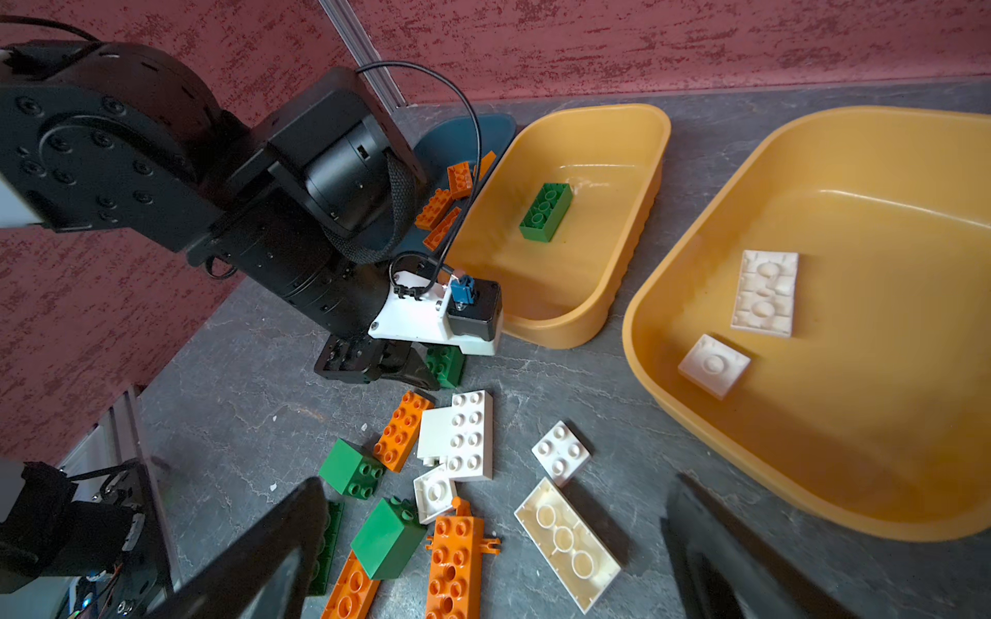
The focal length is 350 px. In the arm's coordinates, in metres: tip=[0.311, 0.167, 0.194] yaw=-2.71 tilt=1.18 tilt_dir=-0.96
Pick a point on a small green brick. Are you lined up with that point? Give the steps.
Small green brick: at (352, 471)
Where the gripper would land if lowered vertically: (594, 558)
Gap right in the image ≈ -0.191 m
Gap up in the image ≈ 0.061 m
Image right, in the arm's axes = (cos(yaw), sin(yaw)) = (cos(-2.71), sin(-2.71)) = (-0.908, -0.418)
Image up, in the arm's axes = (-sin(yaw), cos(yaw)) = (0.418, -0.908)
Move = gap right · image right + gap up · image up = -0.191 · (-0.908, -0.418) + 0.061 · (0.418, -0.908) = (0.199, 0.024) m
Target = tip + move = (0.311, 0.167) + (0.199, 0.024) = (0.510, 0.191) m
Length of the move = √(0.199² + 0.024²) = 0.200 m
Lined up (within 0.02 m)? 0.200 ≥ 0.02, so no
